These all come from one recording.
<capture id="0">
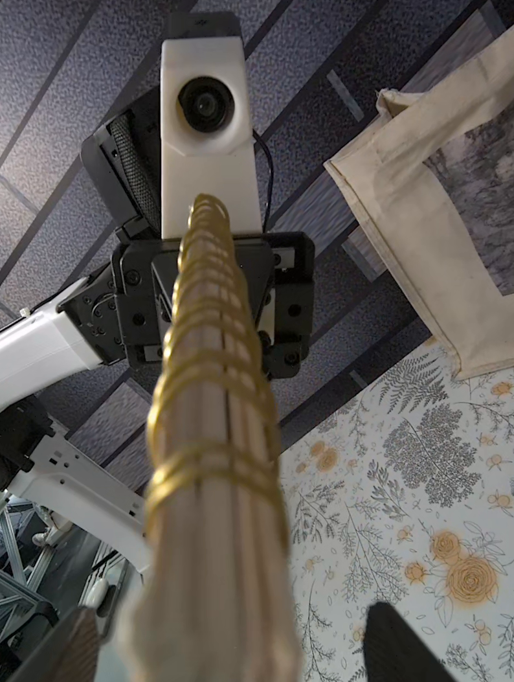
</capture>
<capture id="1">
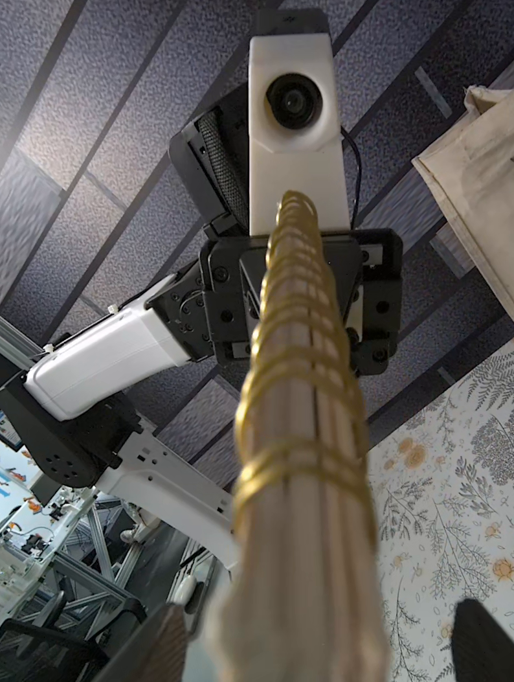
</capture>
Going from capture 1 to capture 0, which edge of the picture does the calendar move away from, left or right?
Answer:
right
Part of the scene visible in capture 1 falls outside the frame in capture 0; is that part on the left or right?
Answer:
left
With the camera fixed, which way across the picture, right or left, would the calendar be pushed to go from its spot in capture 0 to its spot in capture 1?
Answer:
right
